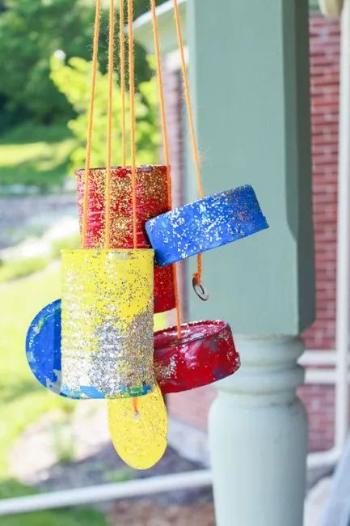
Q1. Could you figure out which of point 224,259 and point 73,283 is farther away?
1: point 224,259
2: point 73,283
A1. 1: point 224,259

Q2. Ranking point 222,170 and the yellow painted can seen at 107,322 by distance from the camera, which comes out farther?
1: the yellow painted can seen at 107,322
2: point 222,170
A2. 2: point 222,170

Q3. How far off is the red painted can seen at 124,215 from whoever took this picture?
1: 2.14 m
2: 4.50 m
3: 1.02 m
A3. 3: 1.02 m

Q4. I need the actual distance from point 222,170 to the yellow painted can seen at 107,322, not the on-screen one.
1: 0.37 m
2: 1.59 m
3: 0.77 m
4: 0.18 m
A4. 1: 0.37 m

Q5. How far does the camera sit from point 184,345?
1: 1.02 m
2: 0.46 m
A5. 1: 1.02 m

